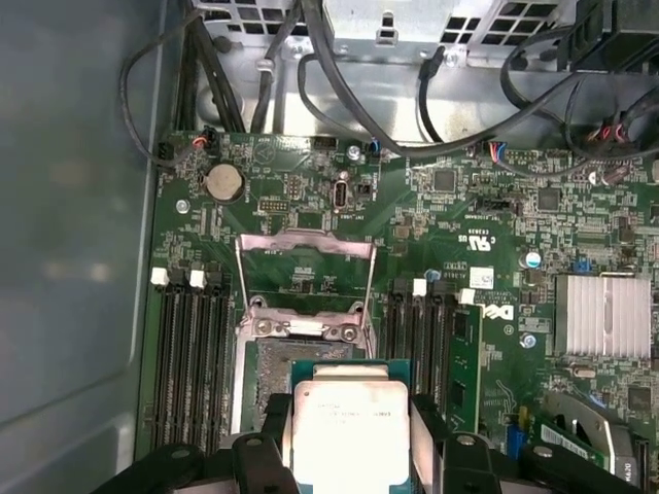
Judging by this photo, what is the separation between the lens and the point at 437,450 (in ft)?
0.363

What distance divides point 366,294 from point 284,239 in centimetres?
5.4

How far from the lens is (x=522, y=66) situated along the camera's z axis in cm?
24.7

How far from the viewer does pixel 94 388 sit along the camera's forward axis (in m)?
0.185

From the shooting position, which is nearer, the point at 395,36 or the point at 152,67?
the point at 395,36

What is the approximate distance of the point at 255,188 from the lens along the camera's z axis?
230 mm

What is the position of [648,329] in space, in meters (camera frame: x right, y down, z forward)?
(0.165, 0.040, 0.207)

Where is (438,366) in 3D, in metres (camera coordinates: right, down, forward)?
(0.059, 0.061, 0.217)

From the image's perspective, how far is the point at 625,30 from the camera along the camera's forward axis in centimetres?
15.5

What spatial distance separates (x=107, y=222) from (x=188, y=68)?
0.117m

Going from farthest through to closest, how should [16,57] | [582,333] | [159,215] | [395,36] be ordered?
[159,215] > [582,333] > [395,36] > [16,57]

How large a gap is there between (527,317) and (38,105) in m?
0.240

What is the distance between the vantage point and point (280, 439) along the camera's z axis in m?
0.118

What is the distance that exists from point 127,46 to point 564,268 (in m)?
0.254

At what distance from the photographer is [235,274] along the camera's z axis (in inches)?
8.94

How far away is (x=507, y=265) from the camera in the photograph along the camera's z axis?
224mm

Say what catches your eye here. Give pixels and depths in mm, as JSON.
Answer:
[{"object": "case wall", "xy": [72, 258], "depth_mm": 165}, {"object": "cpu cover", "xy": [304, 240], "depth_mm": 225}, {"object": "finned heat sink", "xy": [602, 314], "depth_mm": 208}]
